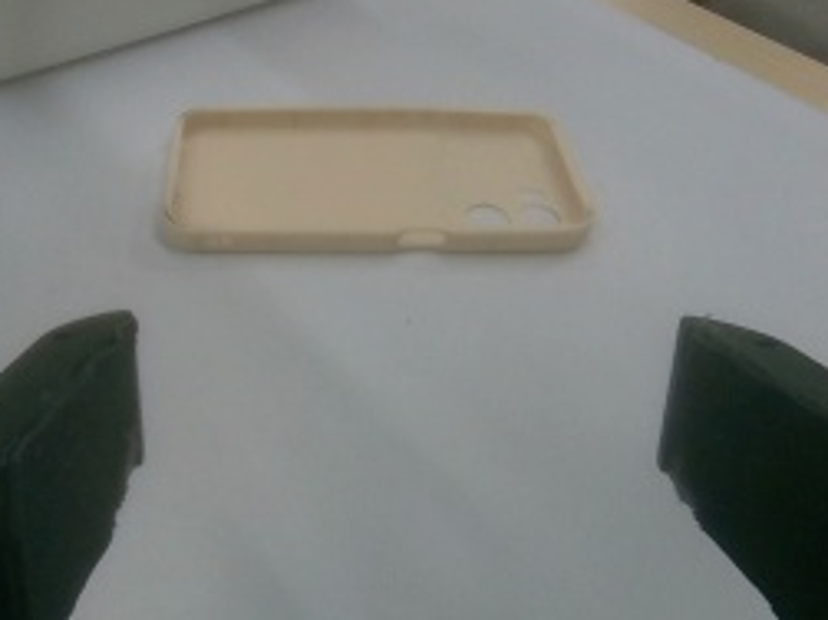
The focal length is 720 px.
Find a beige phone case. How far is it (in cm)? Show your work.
Location: (295, 179)
Edges: (169, 179), (578, 179)
Size in the image = 578 − 169 = 409 px
Physical size ≈ 16.8 cm
Depth = focal length × physical size / size in the image = 720 × 16.8 / 409 = 29.6 cm
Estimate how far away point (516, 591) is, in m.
0.191
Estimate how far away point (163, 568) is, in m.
0.190
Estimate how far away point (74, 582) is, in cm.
7.6
